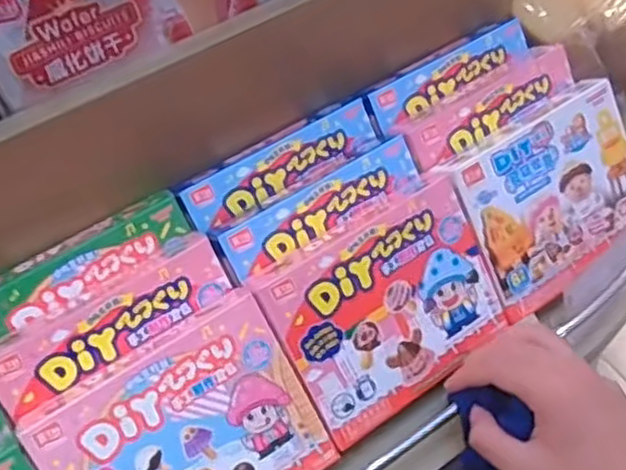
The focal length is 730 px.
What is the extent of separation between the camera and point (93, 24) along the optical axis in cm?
42.1

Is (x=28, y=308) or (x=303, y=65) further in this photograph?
(x=303, y=65)

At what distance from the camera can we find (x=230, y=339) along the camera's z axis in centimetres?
44.2

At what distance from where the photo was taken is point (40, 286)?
1.517 feet

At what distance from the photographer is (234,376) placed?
0.443m

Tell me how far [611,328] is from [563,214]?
0.100m

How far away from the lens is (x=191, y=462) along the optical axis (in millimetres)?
438

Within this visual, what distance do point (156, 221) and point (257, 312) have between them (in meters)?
0.096

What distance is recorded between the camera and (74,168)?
533 millimetres

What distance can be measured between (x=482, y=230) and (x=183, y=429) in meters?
0.238

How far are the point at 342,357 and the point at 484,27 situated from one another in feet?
0.982

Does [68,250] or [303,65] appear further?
[303,65]

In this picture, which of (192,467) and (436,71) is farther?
(436,71)

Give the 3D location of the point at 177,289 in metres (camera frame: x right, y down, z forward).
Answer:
(-0.085, 0.034, 0.460)

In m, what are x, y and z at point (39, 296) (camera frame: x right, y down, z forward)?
(-0.172, 0.039, 0.463)

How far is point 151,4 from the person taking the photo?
43.4 centimetres

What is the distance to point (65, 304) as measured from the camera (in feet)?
1.537

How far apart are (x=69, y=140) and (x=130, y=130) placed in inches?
1.74

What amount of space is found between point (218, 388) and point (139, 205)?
13.8 cm

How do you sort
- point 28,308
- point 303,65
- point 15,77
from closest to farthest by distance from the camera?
point 15,77 → point 28,308 → point 303,65

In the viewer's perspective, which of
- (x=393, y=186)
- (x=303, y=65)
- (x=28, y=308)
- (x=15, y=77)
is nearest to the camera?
(x=15, y=77)

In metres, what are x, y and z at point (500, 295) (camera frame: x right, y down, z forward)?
(0.134, 0.043, 0.516)

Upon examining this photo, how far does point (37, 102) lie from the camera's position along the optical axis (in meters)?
0.431
